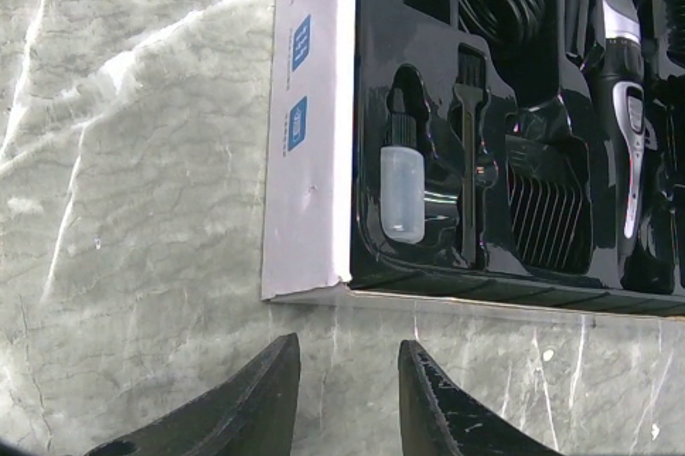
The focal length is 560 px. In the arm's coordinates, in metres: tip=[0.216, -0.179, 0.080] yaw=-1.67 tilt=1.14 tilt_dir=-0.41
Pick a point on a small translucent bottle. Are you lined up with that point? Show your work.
Small translucent bottle: pixel (402, 160)
Where the gripper would land, going straight down: (251, 357)
Offset right in the image ~ 0.028 m
Offset up in the image ~ 0.064 m
Image right, in the arm's axes = (cos(yaw), sin(yaw)) = (cos(-1.67), sin(-1.67)) = (-0.099, -0.995)
Image up, in the arm's axes = (-sin(yaw), cos(yaw)) = (0.995, -0.099)
Move = offset right * image right + offset up * image up = 0.028 * (-0.099, -0.995) + 0.064 * (0.995, -0.099) = (0.061, -0.034) m
Goal = tip + move = (0.216, -0.179) + (0.061, -0.034) = (0.277, -0.213) m
Distance to move = sqrt(0.061**2 + (-0.034)**2) = 0.070 m
Lined up (within 0.02 m)? 0.070 >= 0.02, so no
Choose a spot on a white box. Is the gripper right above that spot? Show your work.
White box: pixel (310, 132)
Where the gripper would land, going straight down: (251, 357)
Offset right in the image ~ -0.001 m
Offset up in the image ~ 0.071 m
Image right, in the arm's axes = (cos(yaw), sin(yaw)) = (cos(-1.67), sin(-1.67)) = (-0.099, -0.995)
Image up, in the arm's axes = (-sin(yaw), cos(yaw)) = (0.995, -0.099)
Move = offset right * image right + offset up * image up = -0.001 * (-0.099, -0.995) + 0.071 * (0.995, -0.099) = (0.071, -0.006) m
Goal = tip + move = (0.216, -0.179) + (0.071, -0.006) = (0.287, -0.185) m
Distance to move = sqrt(0.071**2 + (-0.006)**2) = 0.071 m
Lined up (within 0.02 m)? 0.071 >= 0.02, so no
